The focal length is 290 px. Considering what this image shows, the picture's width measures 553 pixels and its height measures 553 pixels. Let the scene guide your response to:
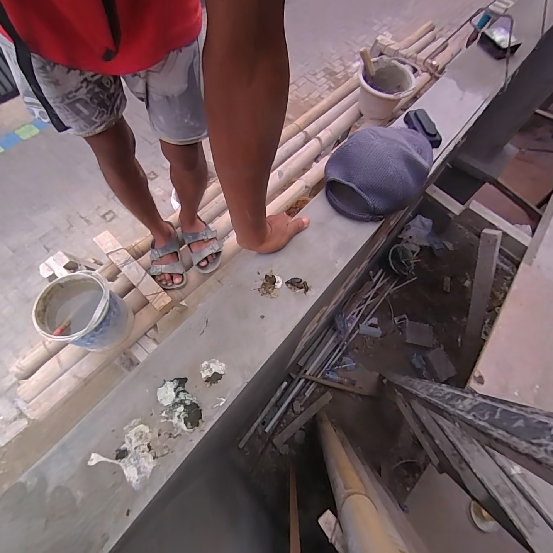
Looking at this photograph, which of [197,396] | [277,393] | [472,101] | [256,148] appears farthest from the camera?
[277,393]

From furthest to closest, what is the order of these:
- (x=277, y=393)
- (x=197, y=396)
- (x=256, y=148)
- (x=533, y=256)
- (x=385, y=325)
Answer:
(x=385, y=325), (x=277, y=393), (x=533, y=256), (x=197, y=396), (x=256, y=148)

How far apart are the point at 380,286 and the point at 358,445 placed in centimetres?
106.1

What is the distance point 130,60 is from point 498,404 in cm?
83.8

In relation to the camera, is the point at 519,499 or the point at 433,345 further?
the point at 433,345

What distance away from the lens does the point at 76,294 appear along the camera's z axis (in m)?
0.820

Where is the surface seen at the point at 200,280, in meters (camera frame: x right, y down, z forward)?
(-0.257, 0.015, 0.992)

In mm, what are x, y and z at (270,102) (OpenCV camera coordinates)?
(-6, -177, 299)

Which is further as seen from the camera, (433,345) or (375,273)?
(375,273)

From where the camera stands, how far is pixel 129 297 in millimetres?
935

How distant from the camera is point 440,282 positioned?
2165 millimetres

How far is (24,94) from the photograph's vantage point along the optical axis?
0.542m

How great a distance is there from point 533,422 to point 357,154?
468 mm

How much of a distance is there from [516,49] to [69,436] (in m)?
1.280

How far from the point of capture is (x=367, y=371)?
1931 millimetres

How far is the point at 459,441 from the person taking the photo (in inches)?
33.14

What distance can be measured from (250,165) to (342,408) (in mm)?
1809

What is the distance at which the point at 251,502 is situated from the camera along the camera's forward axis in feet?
4.655

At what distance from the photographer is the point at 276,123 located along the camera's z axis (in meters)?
0.323

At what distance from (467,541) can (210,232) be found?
85.77 inches

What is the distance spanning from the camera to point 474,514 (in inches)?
61.37

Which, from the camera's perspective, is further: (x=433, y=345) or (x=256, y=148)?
(x=433, y=345)

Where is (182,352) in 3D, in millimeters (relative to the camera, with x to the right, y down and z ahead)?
(-134, 108, 416)
